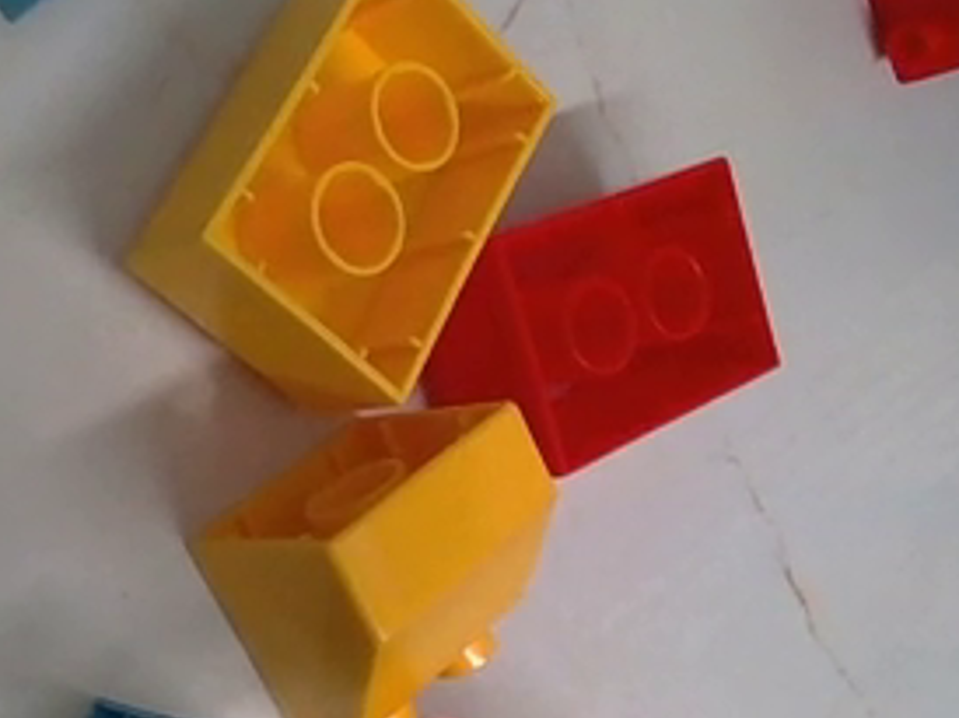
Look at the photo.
Jaw opening for the yellow lego at column 316, row 236?
Approx. 3.5 cm.
The yellow lego at column 316, row 236, length end to end?
Approx. 5.1 cm.
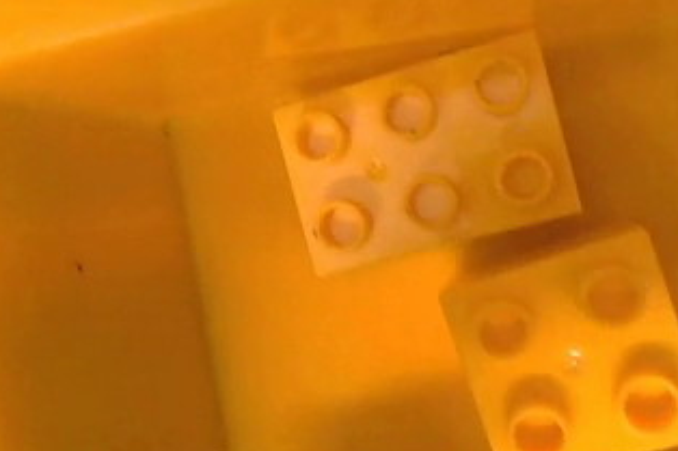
Jaw opening for the orange lego at column 441, row 149?
Approx. 3.0 cm.
The orange lego at column 441, row 149, length end to end?
Approx. 4.6 cm.
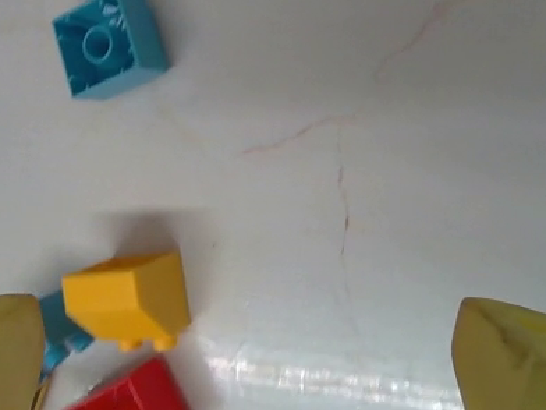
Jaw opening for the blue brick at column 109, row 38?
Approx. 3.6 cm.
